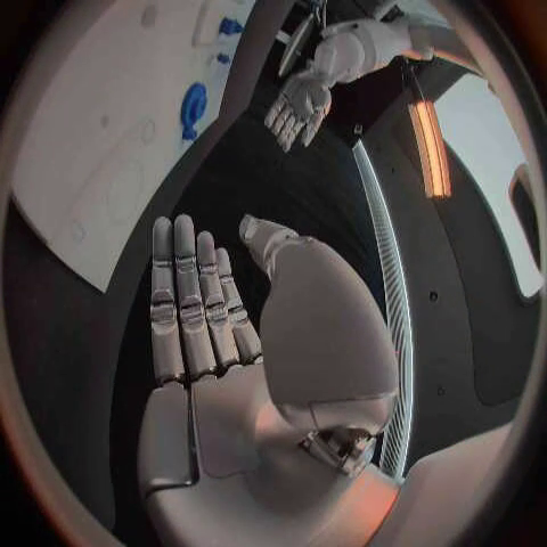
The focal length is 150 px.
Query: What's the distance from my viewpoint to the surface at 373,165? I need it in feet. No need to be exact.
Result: 6
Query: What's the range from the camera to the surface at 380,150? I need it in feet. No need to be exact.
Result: 6
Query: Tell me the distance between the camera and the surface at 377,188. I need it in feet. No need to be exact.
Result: 6
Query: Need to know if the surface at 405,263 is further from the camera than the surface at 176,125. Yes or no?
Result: Yes
